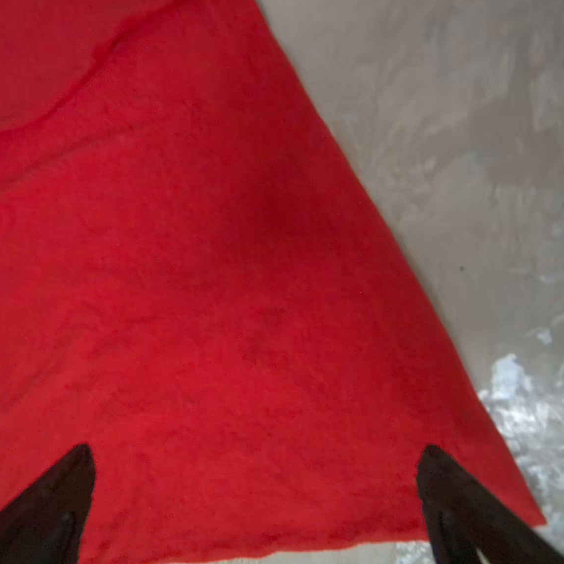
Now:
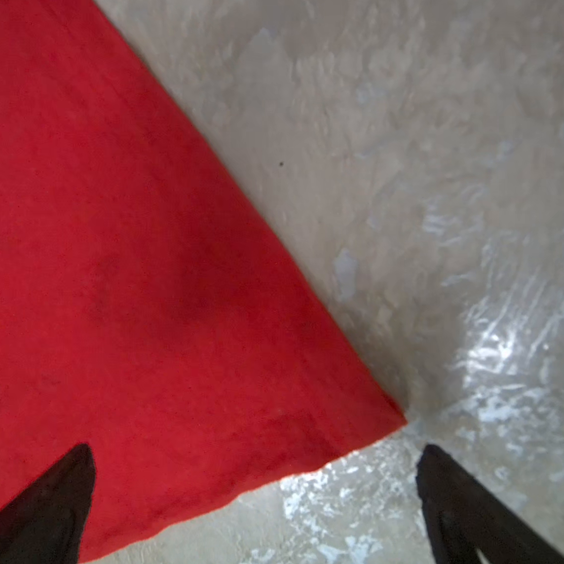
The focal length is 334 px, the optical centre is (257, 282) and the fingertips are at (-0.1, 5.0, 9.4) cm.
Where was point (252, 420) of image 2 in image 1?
[385, 482]
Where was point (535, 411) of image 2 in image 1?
out of view
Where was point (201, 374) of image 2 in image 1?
[342, 430]
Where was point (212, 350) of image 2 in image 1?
[358, 412]
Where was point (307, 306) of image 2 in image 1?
[463, 397]
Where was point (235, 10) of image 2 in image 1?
[445, 131]
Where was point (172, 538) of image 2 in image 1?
[277, 563]
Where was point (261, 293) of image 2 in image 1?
[419, 377]
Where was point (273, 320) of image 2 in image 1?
[426, 402]
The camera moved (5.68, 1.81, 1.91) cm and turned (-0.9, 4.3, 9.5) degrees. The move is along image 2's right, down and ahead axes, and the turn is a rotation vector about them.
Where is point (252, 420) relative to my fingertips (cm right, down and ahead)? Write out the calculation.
In image 1: (385, 482)
Lens distortion: small
Corrected for the turn = (385, 482) rotated by (0.9, -4.3, -9.5) degrees = (385, 449)
Parallax in x = 385 - 252 = 133 px
Pixels from centre = 385 - 257 = 128 px
Depth = (focal length × move right - pixels from centre × move ahead) / parallax = (334 × 5.68 - 128 × 1.91) / 133 = (1897.12 - 244.48) / 133 = 1652.64 / 133 = 12.4 cm
Right of the camera ≈ -0.2 cm
Down from the camera ≈ 4.8 cm
From the fingertips = (right, down, depth) - fingertips = (-0.2, 4.8, 12.4) - (-0.1, 5.0, 9.4) = (-0.1, -0.2, 3.0) cm
Would closing now pinch that exact spot? no
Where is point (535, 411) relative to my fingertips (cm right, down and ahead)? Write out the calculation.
In image 1: out of view, so can't triangulate
Depth ≈ 10.1 cm
Right of the camera ≈ 8.5 cm
Down from the camera ≈ 3.7 cm
From the fingertips = (right, down, depth) - fingertips = (8.5, 3.7, 10.1) - (-0.1, 5.0, 9.4) = (8.6, -1.3, 0.7) cm
Would closing now pinch that exact spot? no
